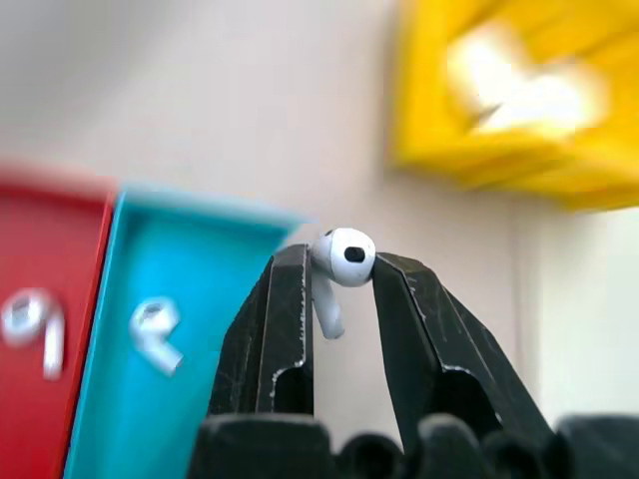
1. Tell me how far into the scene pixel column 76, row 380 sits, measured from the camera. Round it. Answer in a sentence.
Looking through the camera, pixel column 76, row 380 is about 0.15 m away.
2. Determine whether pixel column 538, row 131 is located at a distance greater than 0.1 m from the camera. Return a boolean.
true
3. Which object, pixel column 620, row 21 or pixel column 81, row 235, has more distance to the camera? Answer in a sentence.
Checking pixel column 620, row 21 against pixel column 81, row 235, the farther from the camera turns out to be pixel column 620, row 21.
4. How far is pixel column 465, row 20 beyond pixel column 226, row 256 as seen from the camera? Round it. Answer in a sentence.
Seen from the camera, pixel column 465, row 20 lies further off than pixel column 226, row 256 by about 0.05 m.
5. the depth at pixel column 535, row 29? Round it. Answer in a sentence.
In this image, the depth of pixel column 535, row 29 is roughly 0.24 m.
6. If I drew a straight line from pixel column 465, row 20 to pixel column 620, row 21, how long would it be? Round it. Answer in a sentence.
As the crow flies, pixel column 465, row 20 to pixel column 620, row 21 is 0.09 m.
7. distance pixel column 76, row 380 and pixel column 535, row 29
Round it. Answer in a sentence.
The vector from pixel column 76, row 380 to pixel column 535, row 29 has a length of 0.30 m.
